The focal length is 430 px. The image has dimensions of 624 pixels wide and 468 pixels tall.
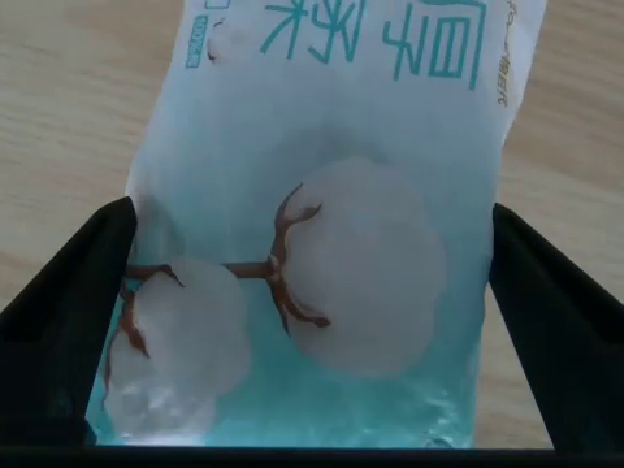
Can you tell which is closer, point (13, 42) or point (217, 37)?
point (217, 37)

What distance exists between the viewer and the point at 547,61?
177mm

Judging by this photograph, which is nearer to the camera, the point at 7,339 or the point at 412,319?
the point at 7,339

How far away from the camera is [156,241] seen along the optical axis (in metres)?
0.099

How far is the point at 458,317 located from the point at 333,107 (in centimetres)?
5.8

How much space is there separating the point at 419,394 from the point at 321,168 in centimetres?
5.7

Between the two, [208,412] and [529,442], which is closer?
[208,412]

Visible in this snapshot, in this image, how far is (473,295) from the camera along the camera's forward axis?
0.345 ft

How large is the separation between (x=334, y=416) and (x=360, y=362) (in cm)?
1.3

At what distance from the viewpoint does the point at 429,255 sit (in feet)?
0.339

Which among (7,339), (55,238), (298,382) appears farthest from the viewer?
(55,238)

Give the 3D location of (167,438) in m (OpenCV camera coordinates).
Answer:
(-0.032, 0.046, 0.091)

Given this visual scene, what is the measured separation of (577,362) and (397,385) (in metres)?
0.036

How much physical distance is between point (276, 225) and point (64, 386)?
53mm

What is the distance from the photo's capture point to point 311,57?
4.11 inches

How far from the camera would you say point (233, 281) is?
9.6cm

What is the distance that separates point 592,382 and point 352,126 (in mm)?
70

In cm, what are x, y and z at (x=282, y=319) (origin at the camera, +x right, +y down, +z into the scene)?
(-0.7, 1.9, 9.6)

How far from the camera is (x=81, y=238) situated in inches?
3.56

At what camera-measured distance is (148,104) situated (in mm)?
162

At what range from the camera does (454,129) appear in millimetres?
105

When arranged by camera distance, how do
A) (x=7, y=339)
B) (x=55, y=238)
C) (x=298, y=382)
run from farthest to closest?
(x=55, y=238) > (x=298, y=382) > (x=7, y=339)

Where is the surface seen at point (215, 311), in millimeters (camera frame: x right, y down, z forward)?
(-22, 18, 95)
